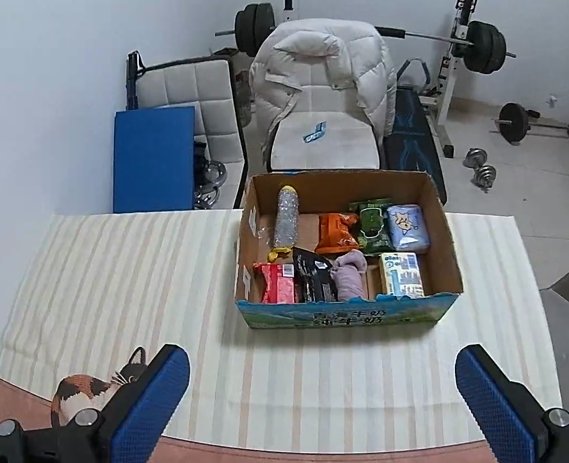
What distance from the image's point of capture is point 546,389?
0.410m

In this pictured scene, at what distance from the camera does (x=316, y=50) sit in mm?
1189

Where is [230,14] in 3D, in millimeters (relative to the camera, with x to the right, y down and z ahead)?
(-364, -1323, 1689)

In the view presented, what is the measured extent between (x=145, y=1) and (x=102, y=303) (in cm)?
113.0

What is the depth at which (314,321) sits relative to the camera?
498mm

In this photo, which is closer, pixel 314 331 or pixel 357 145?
pixel 314 331

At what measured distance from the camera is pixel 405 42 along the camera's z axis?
1738mm

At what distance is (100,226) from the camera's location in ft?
2.330

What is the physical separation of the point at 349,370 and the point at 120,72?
1.154 meters

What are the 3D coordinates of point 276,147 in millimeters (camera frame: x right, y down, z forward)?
(-37, -340, 1319)

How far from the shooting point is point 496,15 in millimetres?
1446

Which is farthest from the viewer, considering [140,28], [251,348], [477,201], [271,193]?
[477,201]

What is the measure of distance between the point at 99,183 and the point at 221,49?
128.6 centimetres

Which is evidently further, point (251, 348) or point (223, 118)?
point (223, 118)

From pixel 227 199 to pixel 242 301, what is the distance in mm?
781

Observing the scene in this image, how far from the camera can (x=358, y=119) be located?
54.35 inches

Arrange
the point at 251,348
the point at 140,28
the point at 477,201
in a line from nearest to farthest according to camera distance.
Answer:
the point at 251,348, the point at 140,28, the point at 477,201

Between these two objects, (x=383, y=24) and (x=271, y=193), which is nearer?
(x=271, y=193)

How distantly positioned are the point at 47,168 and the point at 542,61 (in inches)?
109.87

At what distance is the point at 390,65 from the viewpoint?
4.058 ft

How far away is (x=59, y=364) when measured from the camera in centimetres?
51.1

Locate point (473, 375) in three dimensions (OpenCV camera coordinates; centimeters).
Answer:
(6.2, 4.8, 8.9)
